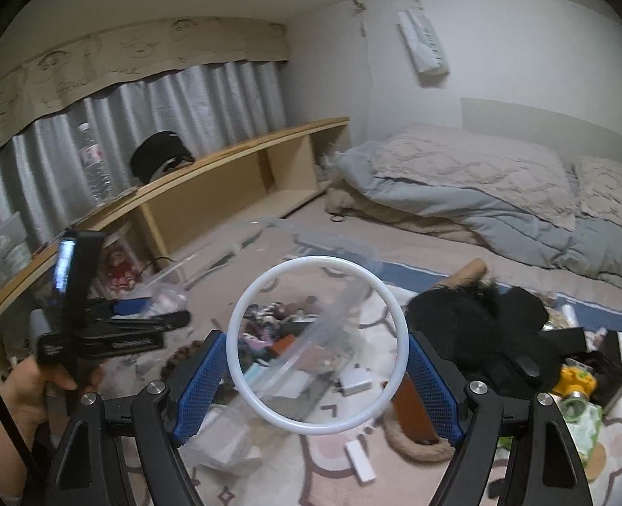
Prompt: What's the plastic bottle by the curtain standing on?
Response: the wooden shelf unit

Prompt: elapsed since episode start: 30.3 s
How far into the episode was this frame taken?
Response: It was taken 30.3 s after the episode started.

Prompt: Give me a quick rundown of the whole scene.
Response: It's a cluttered bedroom with a bed along the back wall and a wooden shelf unit under a curtained window. Clear plastic containers and lots of small items are spread over a patterned surface in front. A gripper with blue pads is in the foreground holding a white ring, and a hand at the left holds a black device.

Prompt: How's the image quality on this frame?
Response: It's a bit soft and grainy, with dim indoor lighting.

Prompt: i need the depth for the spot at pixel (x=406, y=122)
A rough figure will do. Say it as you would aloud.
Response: one thousand twenty-nine millimetres

